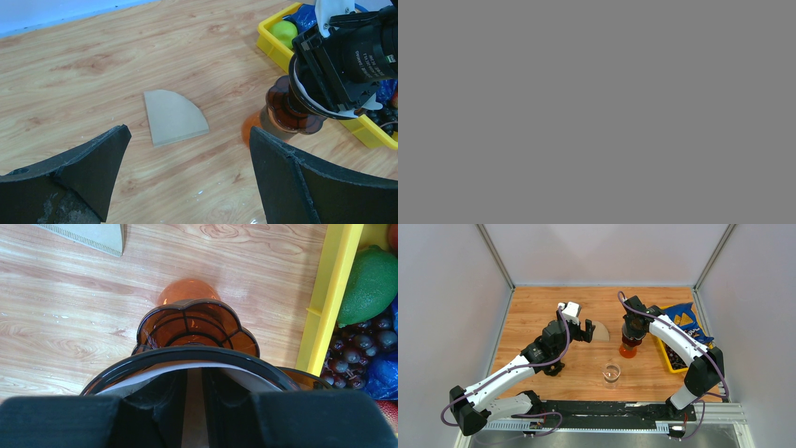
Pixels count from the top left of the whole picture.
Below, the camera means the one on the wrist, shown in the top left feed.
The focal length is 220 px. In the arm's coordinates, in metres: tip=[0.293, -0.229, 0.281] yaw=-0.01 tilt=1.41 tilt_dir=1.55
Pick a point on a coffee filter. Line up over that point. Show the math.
Coffee filter: at (175, 116)
Spot straight below the gripper: (176, 190)
Offset right in the image ≈ -0.006 m
Offset up in the image ≈ 0.138 m
Image right, in the arm's axes = (cos(yaw), sin(yaw)) = (cos(-0.01), sin(-0.01)) = (1.000, -0.010)
Image up, in the arm's axes = (-sin(yaw), cos(yaw)) = (0.010, 1.000)
Move = offset right * image right + offset up * image up = -0.006 * (1.000, -0.010) + 0.138 * (0.010, 1.000) = (-0.005, 0.138) m
Target = tip + move = (0.293, -0.229) + (-0.005, 0.138) = (0.288, -0.091) m
Length of the move = sqrt((-0.005)^2 + 0.138^2) = 0.138 m
Lined up before the move (within 0.02 m)? 0.138 >= 0.02, so no
